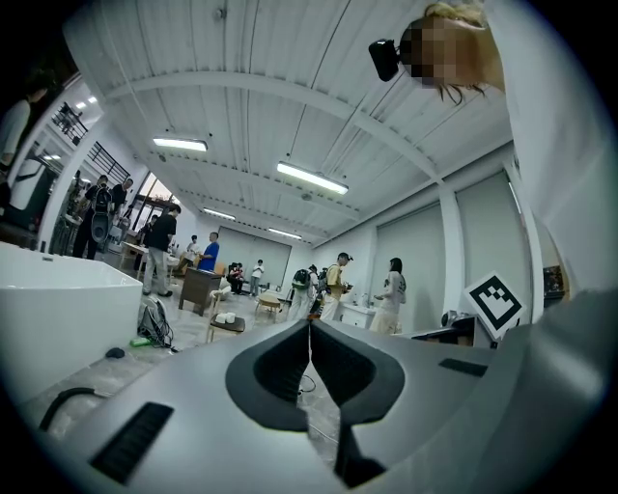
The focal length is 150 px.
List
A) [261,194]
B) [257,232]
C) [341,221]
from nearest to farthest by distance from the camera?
[261,194]
[341,221]
[257,232]

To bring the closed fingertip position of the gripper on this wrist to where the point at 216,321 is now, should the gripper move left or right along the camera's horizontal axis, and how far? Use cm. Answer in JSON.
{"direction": "left", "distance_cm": 88.8}

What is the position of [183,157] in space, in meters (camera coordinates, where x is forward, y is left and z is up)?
(2.348, 2.767, 2.020)

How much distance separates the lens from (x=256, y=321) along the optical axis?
270.9 cm

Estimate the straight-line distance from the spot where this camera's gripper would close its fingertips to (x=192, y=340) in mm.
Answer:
2056

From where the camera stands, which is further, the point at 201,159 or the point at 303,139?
the point at 201,159

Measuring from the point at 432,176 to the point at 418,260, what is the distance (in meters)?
1.294

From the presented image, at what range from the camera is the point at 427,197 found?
6.156 ft

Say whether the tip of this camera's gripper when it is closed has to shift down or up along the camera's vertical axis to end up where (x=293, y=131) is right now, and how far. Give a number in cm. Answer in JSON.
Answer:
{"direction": "up", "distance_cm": 167.7}

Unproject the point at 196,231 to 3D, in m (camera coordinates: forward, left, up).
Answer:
(4.620, 4.131, 0.630)

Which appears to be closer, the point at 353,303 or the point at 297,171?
the point at 297,171

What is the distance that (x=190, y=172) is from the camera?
2.873 metres

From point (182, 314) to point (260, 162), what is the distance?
9.689 ft

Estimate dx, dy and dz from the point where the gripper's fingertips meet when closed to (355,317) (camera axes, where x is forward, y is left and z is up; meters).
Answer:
(1.987, -0.739, -1.045)

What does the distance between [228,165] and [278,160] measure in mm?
1180

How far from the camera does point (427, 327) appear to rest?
1.538m

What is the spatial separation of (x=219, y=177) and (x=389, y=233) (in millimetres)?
4082

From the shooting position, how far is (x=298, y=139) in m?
1.822

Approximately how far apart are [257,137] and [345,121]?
52.14 inches

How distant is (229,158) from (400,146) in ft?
9.436

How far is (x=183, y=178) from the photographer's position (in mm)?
3195

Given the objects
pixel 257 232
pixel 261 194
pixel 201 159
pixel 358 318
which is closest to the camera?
pixel 358 318

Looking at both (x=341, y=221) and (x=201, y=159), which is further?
(x=341, y=221)

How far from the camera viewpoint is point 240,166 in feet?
8.431

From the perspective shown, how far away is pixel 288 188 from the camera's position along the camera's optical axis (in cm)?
292.9

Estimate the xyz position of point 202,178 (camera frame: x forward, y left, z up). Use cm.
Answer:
(310.3, 276.0, 183.4)

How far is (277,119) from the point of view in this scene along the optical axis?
60.63 inches
